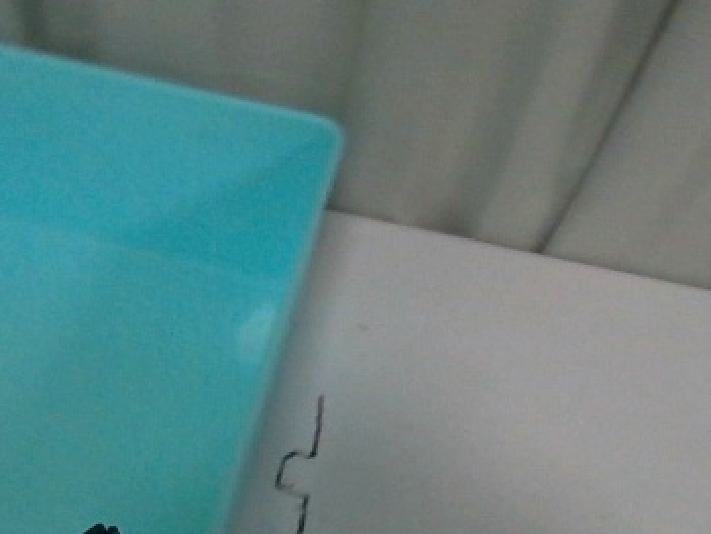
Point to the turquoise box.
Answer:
(82, 168)

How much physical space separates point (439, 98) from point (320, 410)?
156mm

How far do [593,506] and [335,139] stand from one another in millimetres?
202

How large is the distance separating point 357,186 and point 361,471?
0.523ft

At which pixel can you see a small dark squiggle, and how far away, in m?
(318, 429), 0.371 m

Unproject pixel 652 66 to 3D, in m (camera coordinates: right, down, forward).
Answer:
(0.129, -0.086, 0.361)

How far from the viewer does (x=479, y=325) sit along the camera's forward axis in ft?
1.417

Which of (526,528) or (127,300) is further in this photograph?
(127,300)

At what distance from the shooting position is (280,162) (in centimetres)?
36.7

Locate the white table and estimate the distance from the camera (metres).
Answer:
(593, 469), 0.379 metres

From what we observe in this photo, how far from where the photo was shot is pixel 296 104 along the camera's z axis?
16.16 inches

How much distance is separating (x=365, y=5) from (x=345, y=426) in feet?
0.615

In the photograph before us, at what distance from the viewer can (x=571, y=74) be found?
37.3 cm

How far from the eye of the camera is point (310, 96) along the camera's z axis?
40.6cm

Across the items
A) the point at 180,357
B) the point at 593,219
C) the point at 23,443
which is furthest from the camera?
the point at 593,219

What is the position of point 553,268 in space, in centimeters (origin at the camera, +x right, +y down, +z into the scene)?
(11.4, 0.1, 47.2)

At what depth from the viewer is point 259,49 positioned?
389mm

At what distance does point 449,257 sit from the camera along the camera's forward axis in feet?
1.528

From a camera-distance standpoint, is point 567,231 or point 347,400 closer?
point 347,400

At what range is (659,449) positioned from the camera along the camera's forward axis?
1.291ft
